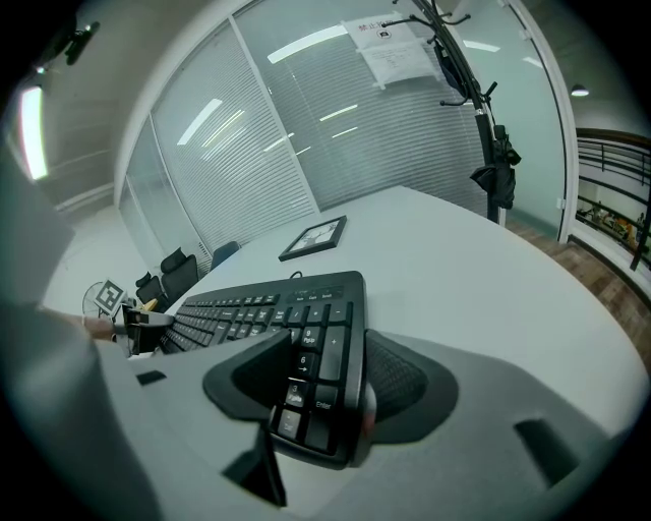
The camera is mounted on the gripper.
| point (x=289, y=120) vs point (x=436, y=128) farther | Point (x=289, y=120). |
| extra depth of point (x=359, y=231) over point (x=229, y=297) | 171 mm. |
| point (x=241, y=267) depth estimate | 476 mm. |
